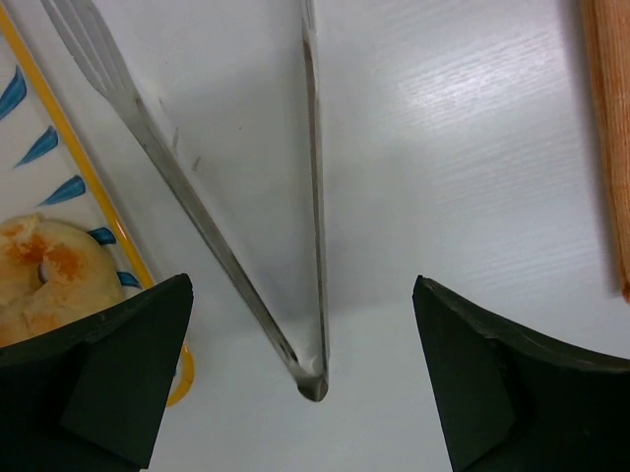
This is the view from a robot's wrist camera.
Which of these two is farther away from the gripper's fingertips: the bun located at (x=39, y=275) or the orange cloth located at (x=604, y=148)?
The bun
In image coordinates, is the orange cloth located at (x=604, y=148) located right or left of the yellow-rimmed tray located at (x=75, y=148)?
Right
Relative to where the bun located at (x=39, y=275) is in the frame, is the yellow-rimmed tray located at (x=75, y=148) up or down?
Up
